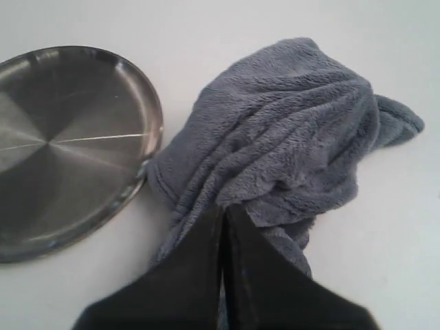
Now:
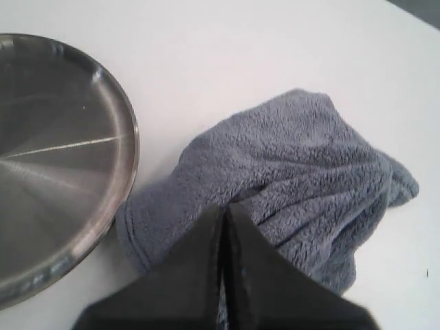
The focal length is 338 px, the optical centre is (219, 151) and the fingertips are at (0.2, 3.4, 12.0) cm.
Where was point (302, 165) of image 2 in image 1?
[289, 91]
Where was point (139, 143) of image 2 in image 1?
[162, 116]
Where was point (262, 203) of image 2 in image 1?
[256, 121]
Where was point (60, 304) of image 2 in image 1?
[107, 245]
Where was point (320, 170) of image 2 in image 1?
[304, 90]
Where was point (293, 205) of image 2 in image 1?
[282, 119]
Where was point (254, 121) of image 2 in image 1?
[247, 64]
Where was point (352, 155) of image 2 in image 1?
[332, 77]
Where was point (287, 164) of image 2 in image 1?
[276, 92]
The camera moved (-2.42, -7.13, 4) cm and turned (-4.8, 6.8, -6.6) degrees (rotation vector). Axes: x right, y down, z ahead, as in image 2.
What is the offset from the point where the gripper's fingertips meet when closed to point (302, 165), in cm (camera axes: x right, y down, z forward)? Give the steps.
Match in image 1: (289, 91)
Lens distortion: small
With the camera's turn undone = (289, 91) rotated by (4.8, -6.8, 6.6) degrees = (257, 69)
Disparity in y = 69 − 165 = -96 px
Pixels from centre = 69 − 151 = -82 px
Depth = (focal length × move down − pixels from centre × move ahead) ÷ disparity = (338 × (-7.13) − (-82) × 4) ÷ (-96) = (-2409.94 − (-328)) ÷ (-96) = -2081.94 ÷ (-96) = 21.7 cm
Right of the camera = (x − centre x) × depth ÷ focal length = (302 − 219) × 21.7 ÷ 338 = 5.3 cm
Down from the camera = (y − centre y) × depth ÷ focal length = (165 − 151) × 21.7 ÷ 338 = 0.9 cm
From the fingertips = (right, down, depth) − fingertips = (5.3, 0.9, 21.7) − (0.2, 3.4, 12.0) = (5.1, -2.5, 9.7) cm
Between the fingers? no
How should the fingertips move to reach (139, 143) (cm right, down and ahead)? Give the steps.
Match in image 1: (162, 116)
Lens distortion: small
With the camera's turn undone = (162, 116) rotated by (4.8, -6.8, 6.6) degrees = (125, 77)
Disparity in y = 77 − 143 = -66 px
Pixels from centre = 77 − 151 = -74 px
Depth = (focal length × move down − pixels from centre × move ahead) ÷ disparity = (338 × (-7.13) − (-74) × 4) ÷ (-66) = (-2409.94 − (-296)) ÷ (-66) = -2113.94 ÷ (-66) = 32.0 cm
Right of the camera = (x − centre x) × depth ÷ focal length = (139 − 219) × 32.0 ÷ 338 = -7.6 cm
Down from the camera = (y − centre y) × depth ÷ focal length = (143 − 151) × 32.0 ÷ 338 = -0.8 cm
From the fingertips = (right, down, depth) − fingertips = (-7.6, -0.8, 32.0) − (0.2, 3.4, 12.0) = (-7.8, -4.2, 20.0) cm
Between the fingers? no
